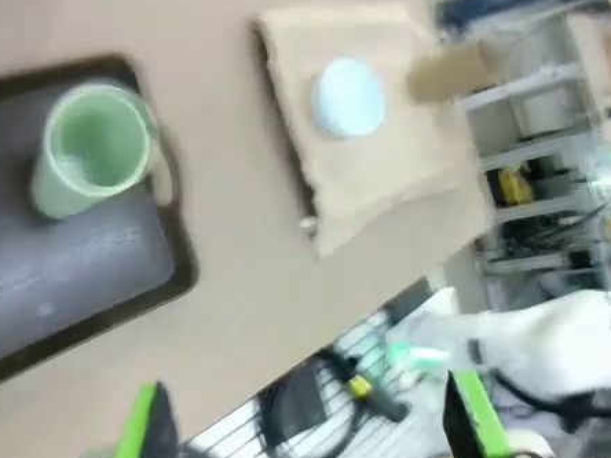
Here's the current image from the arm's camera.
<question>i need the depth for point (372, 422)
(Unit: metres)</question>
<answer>about 0.921 metres</answer>
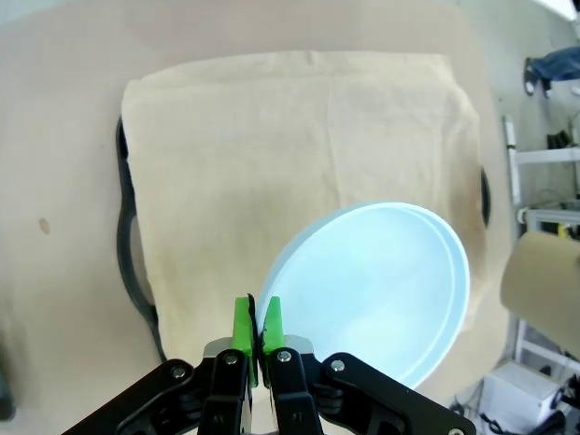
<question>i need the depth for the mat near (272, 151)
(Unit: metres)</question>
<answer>about 0.325 metres</answer>
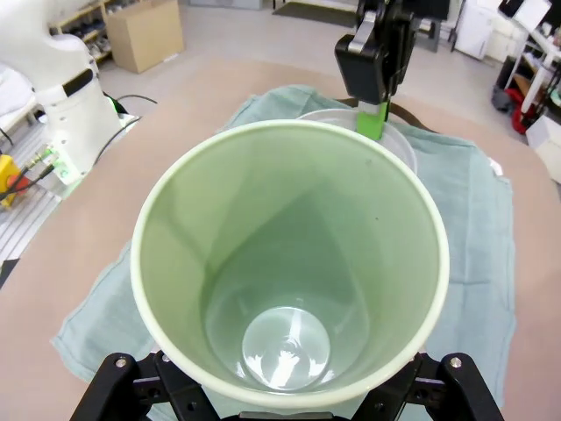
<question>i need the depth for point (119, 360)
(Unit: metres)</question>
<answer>about 0.087 metres</answer>
